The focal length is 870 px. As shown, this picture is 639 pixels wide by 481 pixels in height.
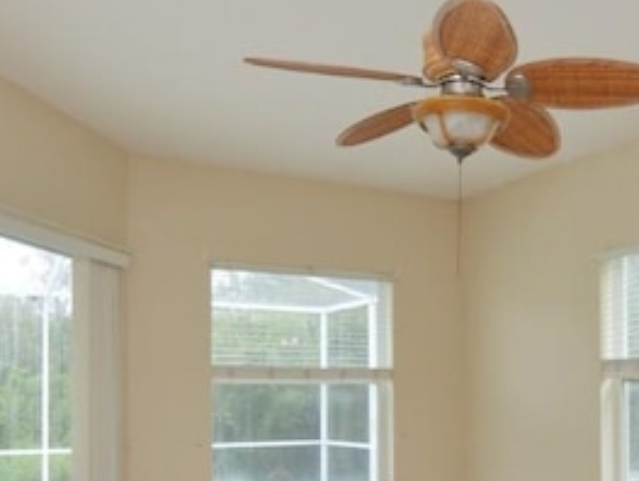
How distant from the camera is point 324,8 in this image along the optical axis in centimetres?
321

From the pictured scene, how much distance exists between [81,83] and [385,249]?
224 centimetres

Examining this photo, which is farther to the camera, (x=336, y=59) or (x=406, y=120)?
(x=336, y=59)

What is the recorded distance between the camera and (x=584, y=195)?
15.9ft

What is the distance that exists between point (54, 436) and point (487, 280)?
2.76 metres

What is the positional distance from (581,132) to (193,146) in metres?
2.08

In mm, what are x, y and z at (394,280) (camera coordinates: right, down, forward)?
(500, 264, 5708)

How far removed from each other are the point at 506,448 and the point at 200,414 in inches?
74.1

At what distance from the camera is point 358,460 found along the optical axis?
5.55 metres

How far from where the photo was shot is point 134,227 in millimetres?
5130

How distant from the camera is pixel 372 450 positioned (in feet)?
18.3

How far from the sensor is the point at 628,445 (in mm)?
4450

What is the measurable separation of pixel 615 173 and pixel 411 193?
61.4 inches

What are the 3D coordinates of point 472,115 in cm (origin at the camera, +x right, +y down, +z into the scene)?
(38, -31, 219)

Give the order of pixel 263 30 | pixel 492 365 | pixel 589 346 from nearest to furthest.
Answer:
1. pixel 263 30
2. pixel 589 346
3. pixel 492 365

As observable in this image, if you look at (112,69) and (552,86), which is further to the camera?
(112,69)

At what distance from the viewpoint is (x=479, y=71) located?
86.5 inches

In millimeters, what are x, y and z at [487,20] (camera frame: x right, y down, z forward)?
(394, -502, 2073)

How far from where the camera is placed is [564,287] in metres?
4.93

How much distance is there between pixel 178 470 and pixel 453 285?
7.08 feet

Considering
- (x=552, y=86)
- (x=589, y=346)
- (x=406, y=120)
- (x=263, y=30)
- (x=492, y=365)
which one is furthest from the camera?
(x=492, y=365)

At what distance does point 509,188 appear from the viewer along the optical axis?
552 cm

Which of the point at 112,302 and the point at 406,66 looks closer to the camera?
the point at 406,66
